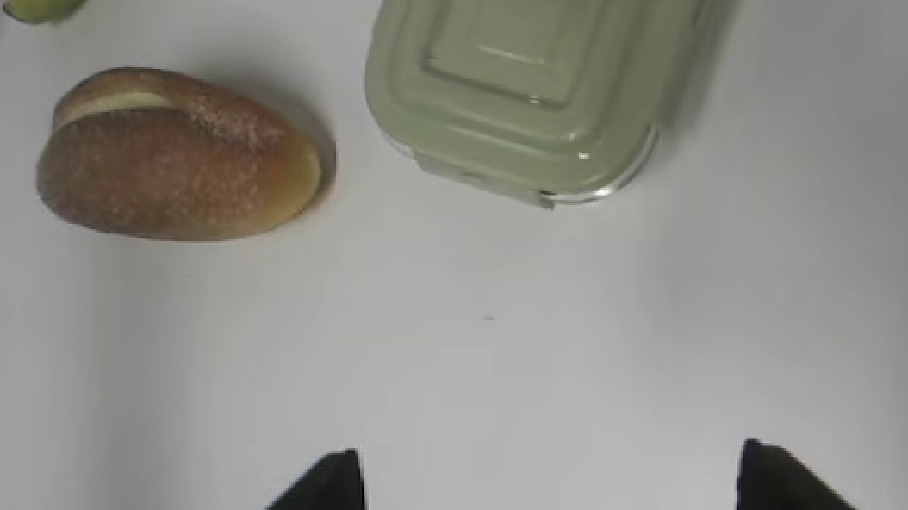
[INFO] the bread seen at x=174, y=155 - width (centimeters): 6.0
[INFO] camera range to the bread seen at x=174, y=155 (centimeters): 29.9
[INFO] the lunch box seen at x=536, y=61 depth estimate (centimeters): 25.8
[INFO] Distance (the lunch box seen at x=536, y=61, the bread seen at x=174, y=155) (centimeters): 13.6
